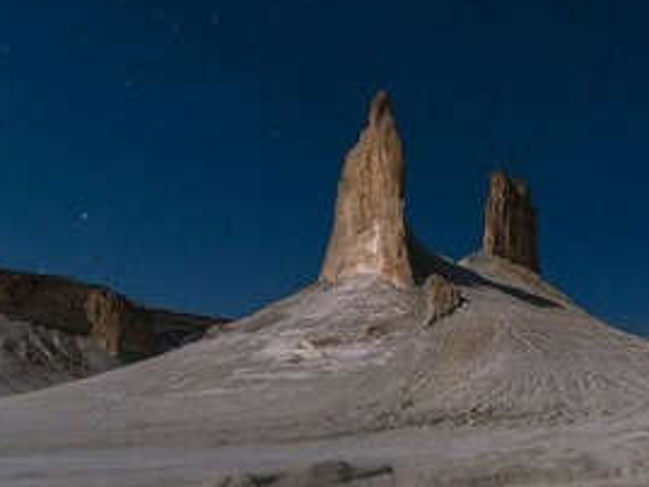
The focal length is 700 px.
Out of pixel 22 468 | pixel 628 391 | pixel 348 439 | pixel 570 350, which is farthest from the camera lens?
pixel 570 350

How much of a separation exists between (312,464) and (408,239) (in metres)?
28.4

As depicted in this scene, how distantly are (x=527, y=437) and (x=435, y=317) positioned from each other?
16.2m

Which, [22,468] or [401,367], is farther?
[401,367]

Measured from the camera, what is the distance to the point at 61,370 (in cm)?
6020

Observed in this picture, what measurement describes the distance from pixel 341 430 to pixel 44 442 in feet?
33.0

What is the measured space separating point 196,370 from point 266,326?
6390 mm

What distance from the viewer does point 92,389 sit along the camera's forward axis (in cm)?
3568

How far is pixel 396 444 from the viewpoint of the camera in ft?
71.5

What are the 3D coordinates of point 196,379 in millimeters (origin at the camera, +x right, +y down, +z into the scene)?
(-5812, 6597, 34382)

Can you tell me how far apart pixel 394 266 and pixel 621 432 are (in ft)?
74.5

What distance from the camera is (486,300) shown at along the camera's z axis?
136ft

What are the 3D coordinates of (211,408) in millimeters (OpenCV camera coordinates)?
(-4538, 7001, 30019)

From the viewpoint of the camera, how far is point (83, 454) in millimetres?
22518

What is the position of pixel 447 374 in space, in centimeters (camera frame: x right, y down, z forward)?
(571, 611, 3134)

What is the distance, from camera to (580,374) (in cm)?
3052

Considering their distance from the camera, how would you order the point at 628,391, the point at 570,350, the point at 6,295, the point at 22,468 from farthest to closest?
the point at 6,295, the point at 570,350, the point at 628,391, the point at 22,468

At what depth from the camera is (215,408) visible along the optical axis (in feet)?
98.2

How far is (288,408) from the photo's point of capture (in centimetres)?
2903

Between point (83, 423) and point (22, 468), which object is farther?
point (83, 423)

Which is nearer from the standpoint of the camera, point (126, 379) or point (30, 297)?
point (126, 379)

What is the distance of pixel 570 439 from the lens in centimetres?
2073

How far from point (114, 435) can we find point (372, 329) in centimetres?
1493
